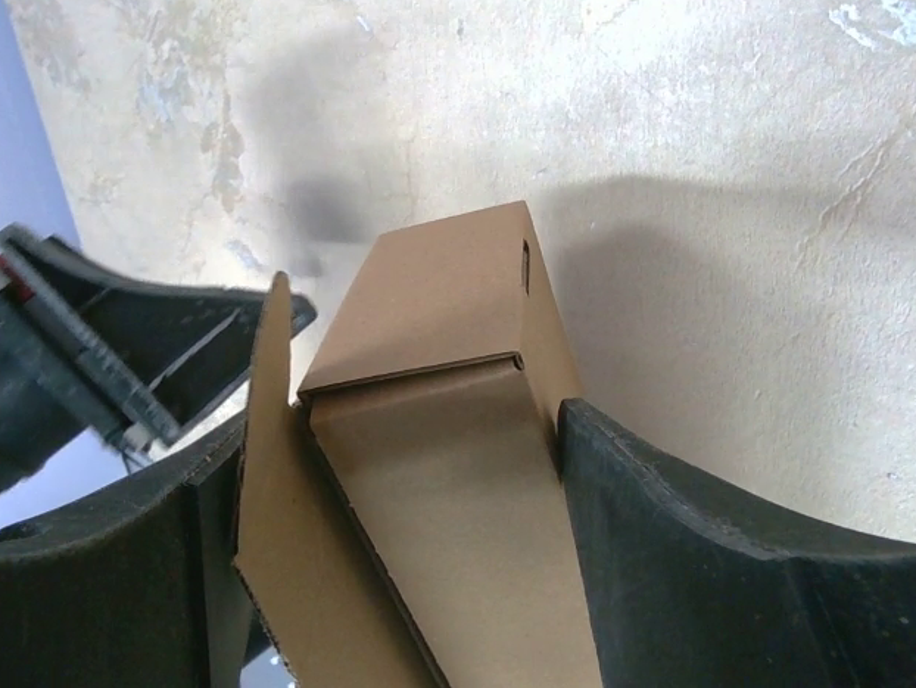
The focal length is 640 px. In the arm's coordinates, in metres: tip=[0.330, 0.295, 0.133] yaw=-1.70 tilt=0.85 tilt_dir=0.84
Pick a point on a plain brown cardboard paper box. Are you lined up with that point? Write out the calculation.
Plain brown cardboard paper box: pixel (442, 379)
Spot straight below the gripper: (418, 410)
Gap right in the picture: about 0.014 m
Gap up in the picture: about 0.016 m
Picture right, in the arm's axes = (cos(yaw), sin(yaw)) = (cos(-1.70), sin(-1.70)) = (-0.129, -0.992)
Picture up, in the arm's axes = (-sin(yaw), cos(yaw)) = (0.992, -0.129)
Move = gap right * picture right + gap up * picture up = 0.014 * (-0.129, -0.992) + 0.016 * (0.992, -0.129) = (0.014, -0.016) m
Target = tip + move = (0.330, 0.295) + (0.014, -0.016) = (0.344, 0.279) m
Length of the move = sqrt(0.014^2 + (-0.016)^2) = 0.021 m
Lined up (within 0.02 m)? 0.021 >= 0.02, so no
